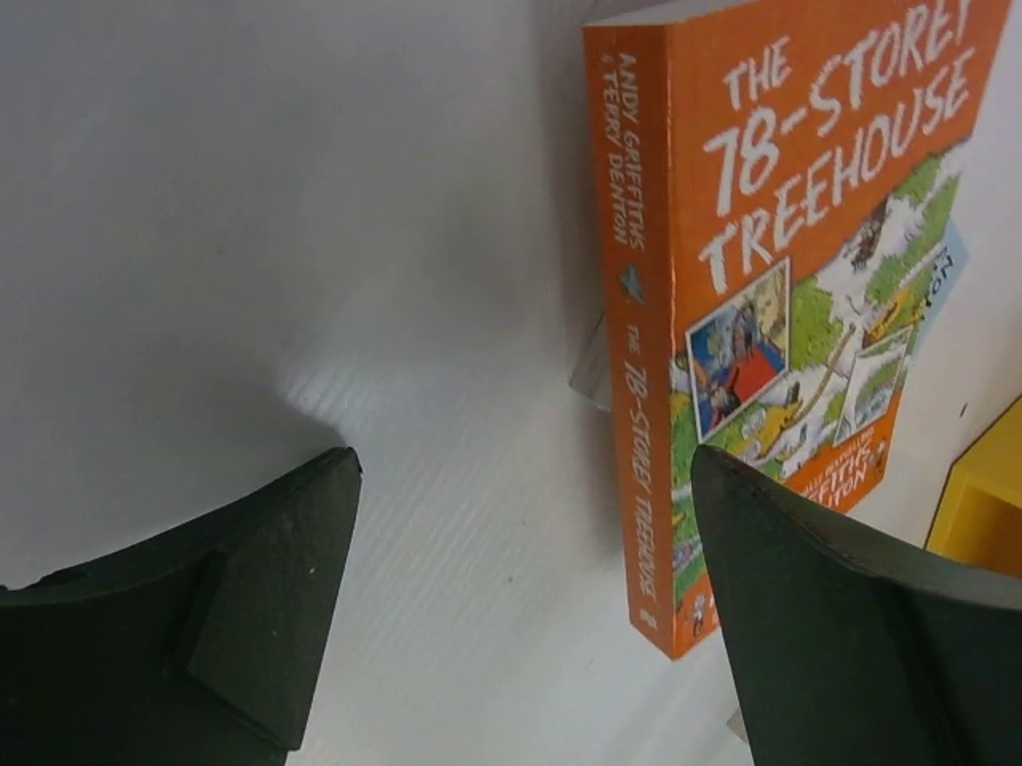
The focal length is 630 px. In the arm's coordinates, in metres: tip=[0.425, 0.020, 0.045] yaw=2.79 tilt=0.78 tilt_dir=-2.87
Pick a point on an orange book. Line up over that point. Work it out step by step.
Orange book: at (783, 139)
Where the gripper would land: (464, 424)
Offset right in the image ≈ 0.056 m
Offset up in the image ≈ 0.071 m
Image right, in the arm's axes = (cos(yaw), sin(yaw)) = (cos(2.79), sin(2.79)) = (-0.939, 0.344)
Image up, in the arm's axes = (-sin(yaw), cos(yaw)) = (-0.344, -0.939)
Move = offset right · image right + offset up · image up = 0.056 · (-0.939, 0.344) + 0.071 · (-0.344, -0.939) = (-0.077, -0.047) m
Target = tip + move = (0.425, 0.020) + (-0.077, -0.047) = (0.348, -0.027) m
Length of the move = √((-0.077)² + (-0.047)²) = 0.090 m
Lined up before the move (within 0.02 m)? 0.090 ≥ 0.02, so no
